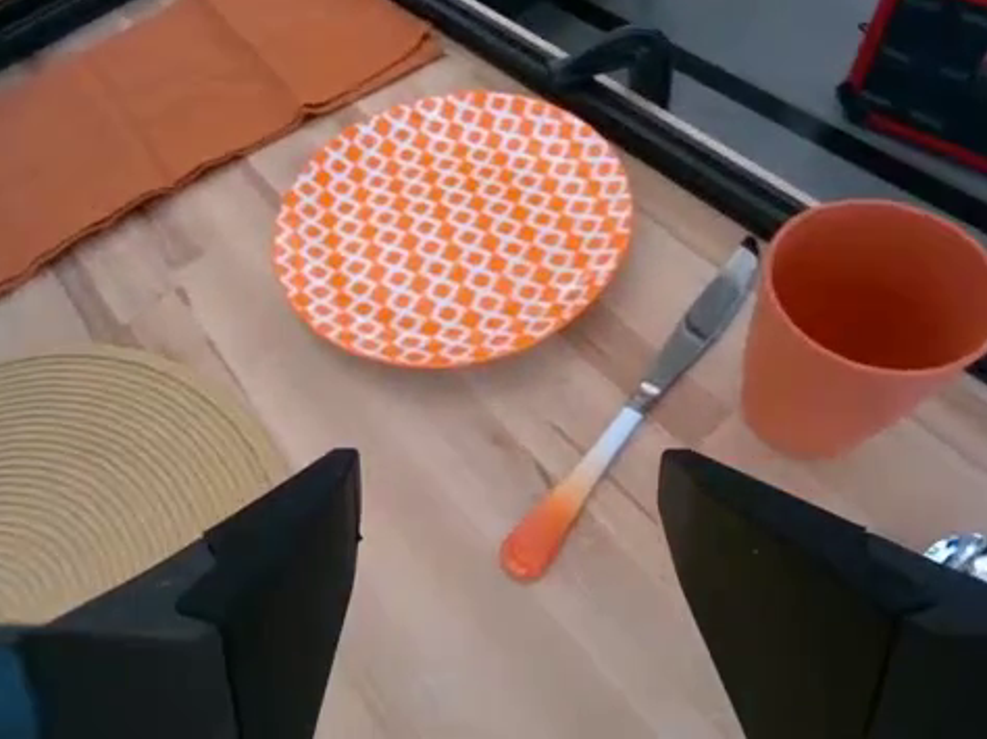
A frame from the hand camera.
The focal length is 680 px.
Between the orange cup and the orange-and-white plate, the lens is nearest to the orange cup.
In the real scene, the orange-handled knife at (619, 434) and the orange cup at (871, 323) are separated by 119 mm, point to point.
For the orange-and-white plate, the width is 211 mm.
